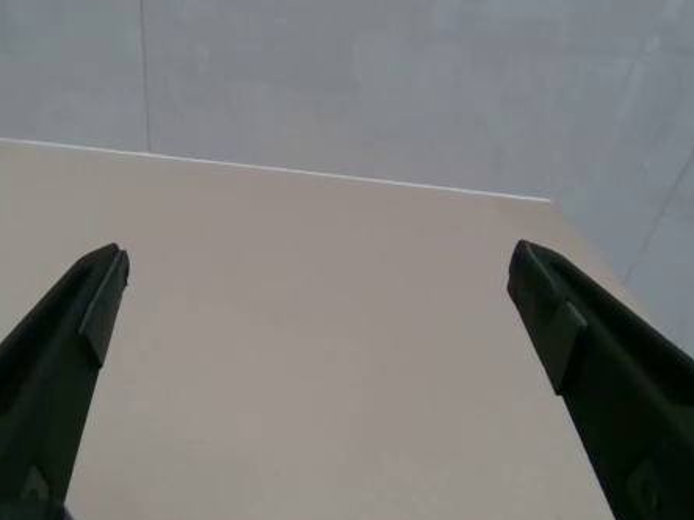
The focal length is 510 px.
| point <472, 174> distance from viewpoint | 79 cm |
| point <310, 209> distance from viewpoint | 63 cm |
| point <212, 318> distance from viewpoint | 45 cm |
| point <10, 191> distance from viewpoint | 57 cm |
